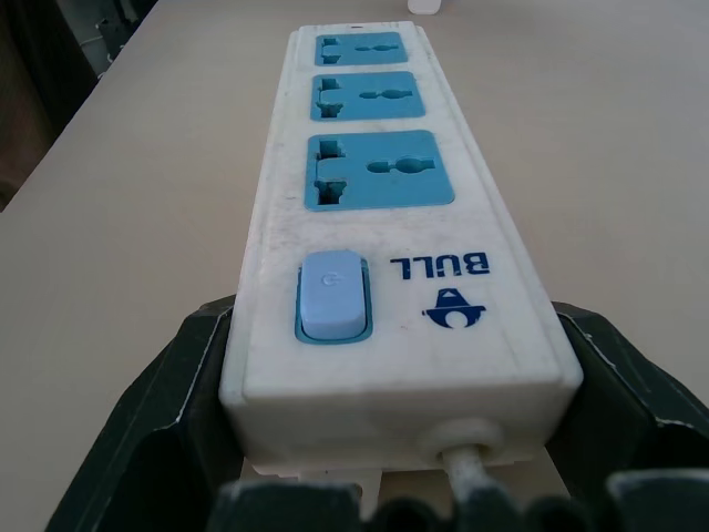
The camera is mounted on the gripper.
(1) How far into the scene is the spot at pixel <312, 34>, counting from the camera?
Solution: ~16.8 cm
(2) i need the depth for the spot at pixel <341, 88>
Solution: ~13.3 cm
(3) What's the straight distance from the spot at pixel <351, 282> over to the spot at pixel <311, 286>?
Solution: ~0.7 cm
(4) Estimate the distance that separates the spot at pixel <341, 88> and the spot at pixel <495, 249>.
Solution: ~7.9 cm
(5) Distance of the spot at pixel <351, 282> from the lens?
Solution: ~7.2 cm
